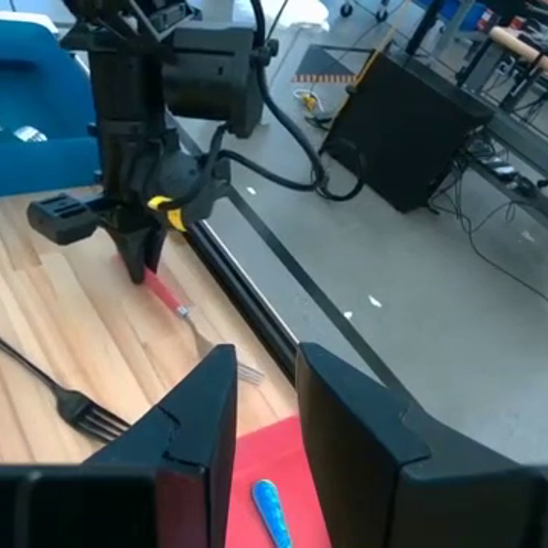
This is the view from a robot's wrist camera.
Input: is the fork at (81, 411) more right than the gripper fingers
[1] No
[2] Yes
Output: 1
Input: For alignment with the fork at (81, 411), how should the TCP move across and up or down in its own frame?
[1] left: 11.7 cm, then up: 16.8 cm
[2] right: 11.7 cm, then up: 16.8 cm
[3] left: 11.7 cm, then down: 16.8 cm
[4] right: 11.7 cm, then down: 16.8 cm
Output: 3
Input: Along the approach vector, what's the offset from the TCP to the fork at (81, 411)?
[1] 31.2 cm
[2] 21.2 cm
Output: 2
